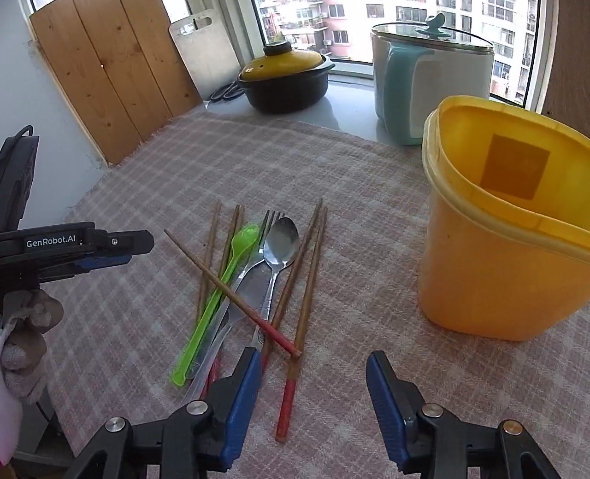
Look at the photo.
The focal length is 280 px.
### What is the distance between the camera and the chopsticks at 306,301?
roughly 9.0 in

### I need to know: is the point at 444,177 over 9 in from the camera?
no

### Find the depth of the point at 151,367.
roughly 8.8 in

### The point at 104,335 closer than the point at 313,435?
no

